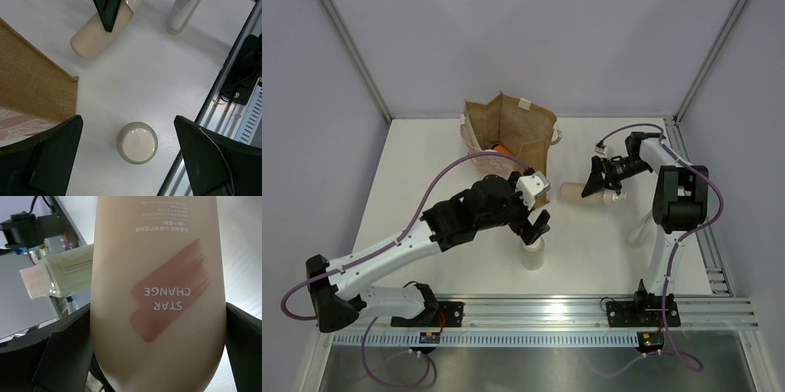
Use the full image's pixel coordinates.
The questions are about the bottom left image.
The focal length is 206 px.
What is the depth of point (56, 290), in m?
0.298
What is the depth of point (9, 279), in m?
1.318
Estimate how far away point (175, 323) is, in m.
0.104
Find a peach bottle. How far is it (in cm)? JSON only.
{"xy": [160, 283], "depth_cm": 10.6}
